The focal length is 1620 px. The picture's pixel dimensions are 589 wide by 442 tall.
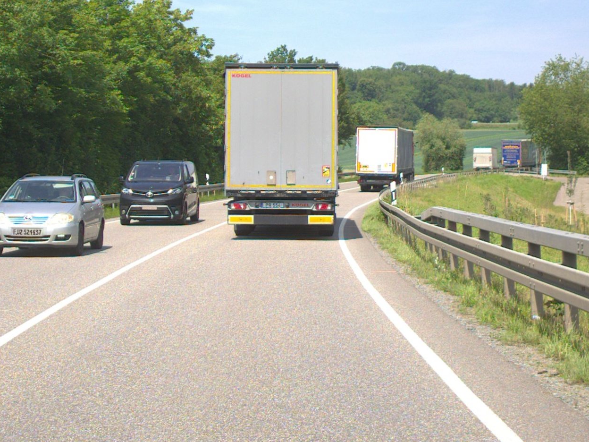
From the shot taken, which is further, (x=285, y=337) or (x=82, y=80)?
(x=82, y=80)

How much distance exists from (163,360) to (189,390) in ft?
5.87

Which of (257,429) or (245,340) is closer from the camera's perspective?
(257,429)

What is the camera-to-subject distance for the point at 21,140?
195 ft

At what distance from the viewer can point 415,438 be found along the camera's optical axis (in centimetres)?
960

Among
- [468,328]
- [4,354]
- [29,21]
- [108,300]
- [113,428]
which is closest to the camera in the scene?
[113,428]

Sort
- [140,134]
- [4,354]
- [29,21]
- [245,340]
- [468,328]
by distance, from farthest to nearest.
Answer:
[140,134] → [29,21] → [468,328] → [245,340] → [4,354]

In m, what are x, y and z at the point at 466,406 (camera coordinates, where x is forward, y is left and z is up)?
(10.83, -1.15, -1.23)

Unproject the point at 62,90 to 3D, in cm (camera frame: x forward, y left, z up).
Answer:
(5335, 769, 430)

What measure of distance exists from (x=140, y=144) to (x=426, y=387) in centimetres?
6736

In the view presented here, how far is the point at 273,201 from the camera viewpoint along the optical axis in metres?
38.4

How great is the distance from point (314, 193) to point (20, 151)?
87.6ft

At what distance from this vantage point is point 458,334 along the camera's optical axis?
51.7 ft

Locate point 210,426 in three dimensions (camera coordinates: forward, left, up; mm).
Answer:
(9844, 510, -1240)

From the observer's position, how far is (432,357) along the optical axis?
44.8 ft

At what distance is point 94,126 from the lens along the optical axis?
2754 inches

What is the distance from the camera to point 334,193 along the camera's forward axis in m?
35.6

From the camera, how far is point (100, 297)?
20.1 metres

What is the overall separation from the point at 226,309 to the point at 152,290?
117 inches

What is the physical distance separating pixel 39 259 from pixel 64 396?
1788 cm

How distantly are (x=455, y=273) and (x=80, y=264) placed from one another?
252 inches

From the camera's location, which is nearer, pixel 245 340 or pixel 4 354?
pixel 4 354

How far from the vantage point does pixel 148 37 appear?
234 ft
